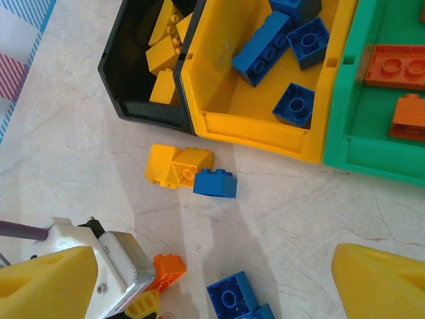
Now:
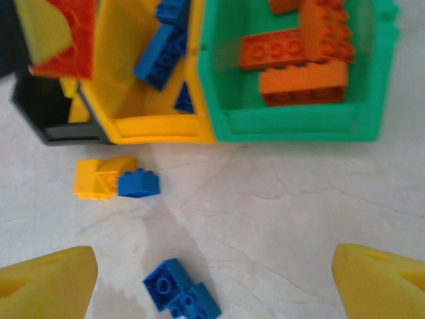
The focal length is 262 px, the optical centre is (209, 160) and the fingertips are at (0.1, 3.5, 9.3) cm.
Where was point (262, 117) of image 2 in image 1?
[391, 153]
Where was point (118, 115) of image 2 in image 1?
[209, 108]
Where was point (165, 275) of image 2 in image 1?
[232, 288]
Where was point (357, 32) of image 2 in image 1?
out of view
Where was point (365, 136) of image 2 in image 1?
out of view
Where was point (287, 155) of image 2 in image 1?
[401, 196]
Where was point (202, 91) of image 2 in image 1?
[330, 110]
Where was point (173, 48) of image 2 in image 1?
[280, 42]
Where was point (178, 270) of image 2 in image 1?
[246, 286]
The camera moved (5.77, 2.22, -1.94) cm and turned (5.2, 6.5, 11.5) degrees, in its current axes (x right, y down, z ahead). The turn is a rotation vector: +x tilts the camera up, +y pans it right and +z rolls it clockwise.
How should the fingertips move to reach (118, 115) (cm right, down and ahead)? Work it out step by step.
Match in image 1: (209, 108)
Lens distortion: small
Without the rotation = (209, 108) rotated by (-5.2, -6.5, -11.5) degrees = (172, 136)
Parallax in x = 172 - 118 = 54 px
Pixels from centre = 172 - 209 = -37 px
Depth = (focal length * move right - pixels from centre * move ahead) / parallax = (262 * 5.77 - (-37) * (-1.94)) / 54 = (1511.74 - 71.78) / 54 = 1439.96 / 54 = 26.7 cm
Right of the camera = (x - centre x) * depth / focal length = (118 - 209) * 26.7 / 262 = -9.3 cm
Down from the camera = (y - centre y) * depth / focal length = (115 - 160) * 26.7 / 262 = -4.6 cm
From the fingertips = (right, down, depth) - fingertips = (-9.3, -4.6, 26.7) - (0.1, 3.5, 9.3) = (-9.4, -8.1, 17.4) cm
Is that point where the fingertips would close? no
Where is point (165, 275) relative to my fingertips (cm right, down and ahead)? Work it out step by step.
Match in image 1: (232, 288)
Lens distortion: small
Without the rotation = (232, 288) rotated by (-5.2, -6.5, -11.5) degrees = (231, 313)
Parallax in x = 231 - 165 = 66 px
Pixels from centre = 231 - 209 = 22 px
Depth = (focal length * move right - pixels from centre * move ahead) / parallax = (262 * 5.77 - 22 * (-1.94)) / 66 = (1511.74 - (-42.68)) / 66 = 1554.42 / 66 = 23.6 cm
Right of the camera = (x - centre x) * depth / focal length = (165 - 209) * 23.6 / 262 = -4.0 cm
Down from the camera = (y - centre y) * depth / focal length = (275 - 160) * 23.6 / 262 = 10.4 cm
From the fingertips = (right, down, depth) - fingertips = (-4.0, 10.4, 23.6) - (0.1, 3.5, 9.3) = (-4.1, 6.9, 14.3) cm
Is that point where the fingertips would close? no
